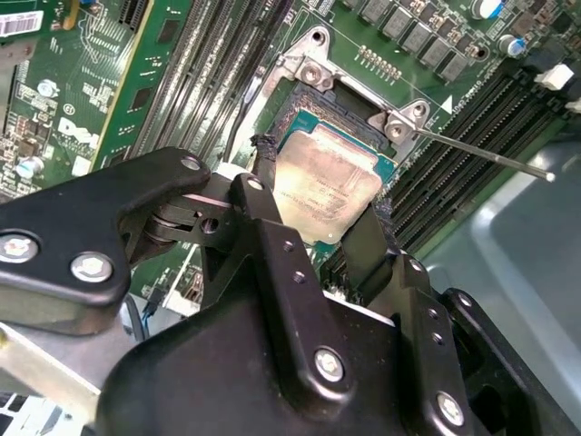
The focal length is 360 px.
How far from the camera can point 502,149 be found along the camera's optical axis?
17.1cm

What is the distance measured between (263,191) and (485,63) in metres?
0.116

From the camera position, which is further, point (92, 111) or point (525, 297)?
point (92, 111)

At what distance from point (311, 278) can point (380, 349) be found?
0.075 ft

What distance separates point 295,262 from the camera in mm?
82

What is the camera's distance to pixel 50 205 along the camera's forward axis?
68mm

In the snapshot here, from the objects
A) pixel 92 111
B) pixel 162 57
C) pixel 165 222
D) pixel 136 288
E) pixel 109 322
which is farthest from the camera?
pixel 136 288

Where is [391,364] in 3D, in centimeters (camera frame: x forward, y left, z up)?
(7.9, -2.3, -3.3)

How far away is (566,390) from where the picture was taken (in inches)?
4.73

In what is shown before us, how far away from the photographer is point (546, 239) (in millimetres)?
154

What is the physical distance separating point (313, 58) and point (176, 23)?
5.6 cm

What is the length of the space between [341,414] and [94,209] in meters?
0.061

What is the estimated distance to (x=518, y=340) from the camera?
14.2cm

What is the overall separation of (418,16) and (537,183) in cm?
9.8

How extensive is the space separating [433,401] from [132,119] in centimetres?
14.8

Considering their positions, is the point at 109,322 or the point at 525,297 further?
the point at 525,297

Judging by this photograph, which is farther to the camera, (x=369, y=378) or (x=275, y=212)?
(x=275, y=212)

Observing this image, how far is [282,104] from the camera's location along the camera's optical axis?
16.2 cm

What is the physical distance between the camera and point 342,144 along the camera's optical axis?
0.455 ft

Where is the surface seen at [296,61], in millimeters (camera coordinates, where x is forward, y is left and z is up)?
(152, -3, 66)

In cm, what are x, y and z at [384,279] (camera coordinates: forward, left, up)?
(12.3, -3.3, -2.2)

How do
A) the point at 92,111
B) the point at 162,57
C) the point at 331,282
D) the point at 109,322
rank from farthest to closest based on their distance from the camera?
the point at 331,282, the point at 92,111, the point at 162,57, the point at 109,322

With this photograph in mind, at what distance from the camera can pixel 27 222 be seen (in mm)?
62
